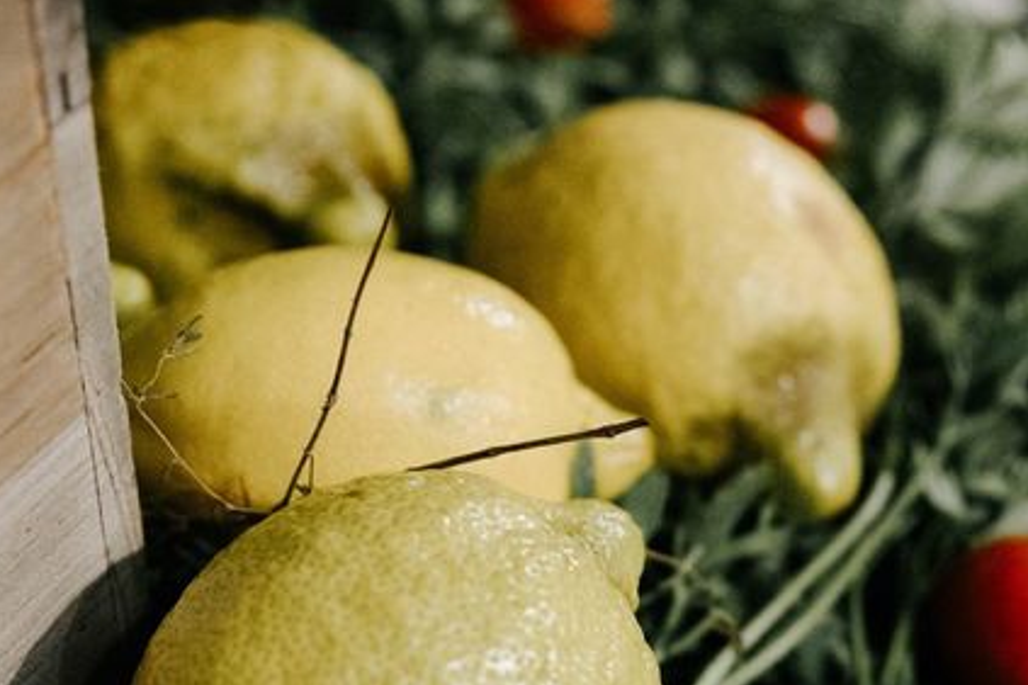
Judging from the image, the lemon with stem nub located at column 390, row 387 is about 7.9 cm long.
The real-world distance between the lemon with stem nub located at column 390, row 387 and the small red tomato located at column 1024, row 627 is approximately 11.9 cm.
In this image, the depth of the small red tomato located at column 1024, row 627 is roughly 38.3 cm.
